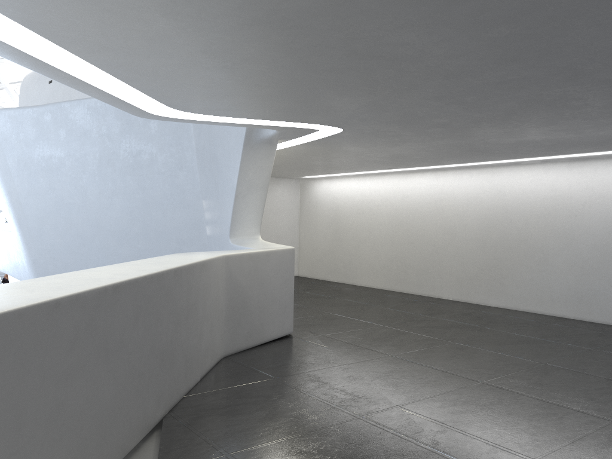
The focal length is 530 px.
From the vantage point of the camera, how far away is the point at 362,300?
15.0 m

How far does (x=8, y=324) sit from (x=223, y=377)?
15.0 feet

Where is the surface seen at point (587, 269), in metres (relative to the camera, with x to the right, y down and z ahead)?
(6.66, 0.95, 12.53)

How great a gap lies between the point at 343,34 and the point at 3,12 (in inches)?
103

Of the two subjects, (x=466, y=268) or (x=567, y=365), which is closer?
(x=567, y=365)

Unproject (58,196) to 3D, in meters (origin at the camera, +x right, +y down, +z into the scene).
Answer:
(-7.73, -1.02, 16.59)

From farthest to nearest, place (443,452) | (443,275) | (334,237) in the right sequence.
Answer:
(334,237), (443,275), (443,452)

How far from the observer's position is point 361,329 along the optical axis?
36.2ft

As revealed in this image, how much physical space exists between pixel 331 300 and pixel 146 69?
1040 cm

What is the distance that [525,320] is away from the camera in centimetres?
1252

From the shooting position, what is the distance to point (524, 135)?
9617 mm

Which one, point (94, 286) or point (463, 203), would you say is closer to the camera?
point (94, 286)

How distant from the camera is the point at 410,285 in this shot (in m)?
16.7

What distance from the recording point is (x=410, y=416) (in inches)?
243

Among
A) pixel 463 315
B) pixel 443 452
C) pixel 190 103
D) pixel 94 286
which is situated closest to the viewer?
pixel 94 286

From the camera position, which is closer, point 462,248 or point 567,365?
point 567,365

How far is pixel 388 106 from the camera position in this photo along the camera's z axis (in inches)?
294

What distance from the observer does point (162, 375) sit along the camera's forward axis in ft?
19.5

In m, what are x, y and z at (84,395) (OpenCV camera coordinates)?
(-1.77, 1.32, 4.23)

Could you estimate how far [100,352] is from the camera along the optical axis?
4478mm

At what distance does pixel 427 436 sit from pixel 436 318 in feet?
23.4

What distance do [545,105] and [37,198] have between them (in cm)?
1541

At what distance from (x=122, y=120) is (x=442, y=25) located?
1282 centimetres
